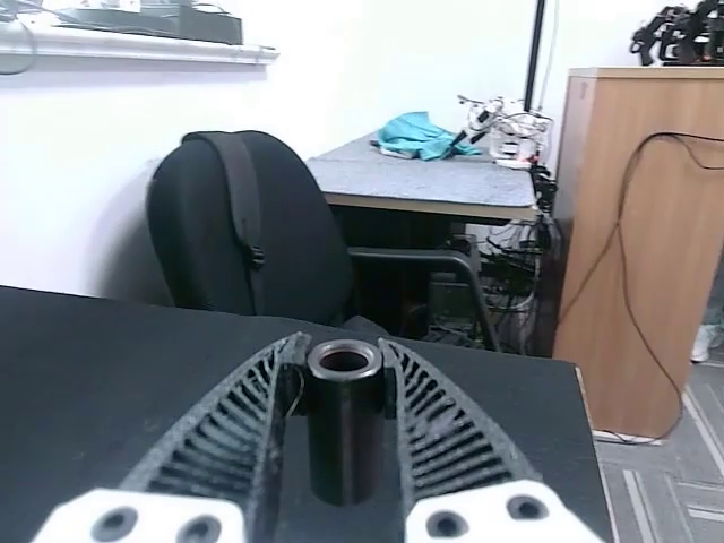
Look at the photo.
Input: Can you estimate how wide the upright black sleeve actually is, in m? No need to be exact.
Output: 0.02
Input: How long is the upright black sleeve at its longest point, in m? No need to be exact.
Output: 0.04
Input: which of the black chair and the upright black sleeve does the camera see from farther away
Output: black chair
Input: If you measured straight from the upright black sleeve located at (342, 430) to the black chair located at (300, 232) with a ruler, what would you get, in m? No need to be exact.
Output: 0.80
